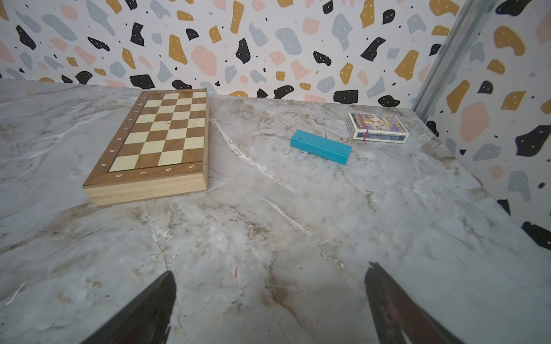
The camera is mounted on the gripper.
Please tell me whether the flat teal block at <320, 146> or point <327, 99> is farther from the camera. Use a full sentence.
Ranking the flat teal block at <320, 146> and point <327, 99> by depth, the farther comes out as point <327, 99>.
Please tell me whether point <264, 154> or point <139, 73> is farther from the camera. Use a full sentence.
Ranking point <264, 154> and point <139, 73> by depth, the farther comes out as point <139, 73>.
Please tell me whether point <261, 313> or the folded wooden chessboard at <155, 139> is farther from the camera. Use a full sentence.
Ranking point <261, 313> and the folded wooden chessboard at <155, 139> by depth, the farther comes out as the folded wooden chessboard at <155, 139>.
Please tell me whether point <206, 15> or point <59, 49> is farther from the camera. Use a full sentence.
Ranking point <206, 15> and point <59, 49> by depth, the farther comes out as point <59, 49>.
